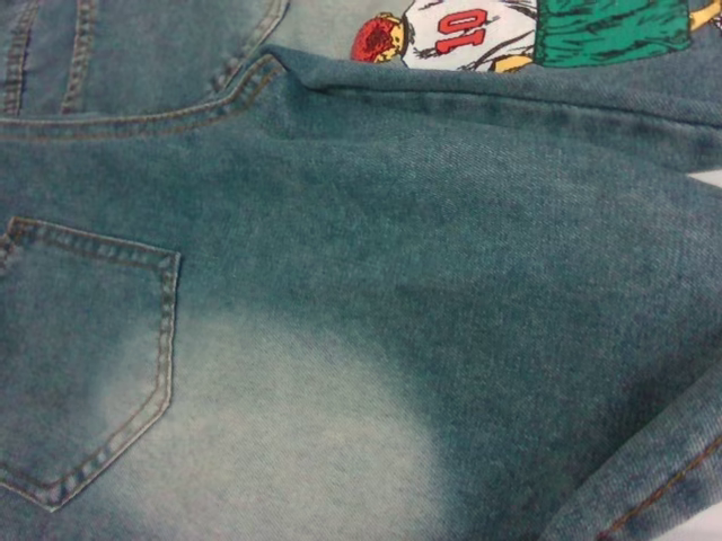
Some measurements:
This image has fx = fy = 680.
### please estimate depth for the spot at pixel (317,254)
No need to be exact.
0.28 m

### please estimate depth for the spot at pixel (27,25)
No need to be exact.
0.41 m

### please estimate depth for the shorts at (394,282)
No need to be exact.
0.26 m

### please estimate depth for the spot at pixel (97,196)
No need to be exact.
0.33 m

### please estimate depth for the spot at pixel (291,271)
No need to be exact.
0.28 m

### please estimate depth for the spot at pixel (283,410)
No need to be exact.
0.27 m

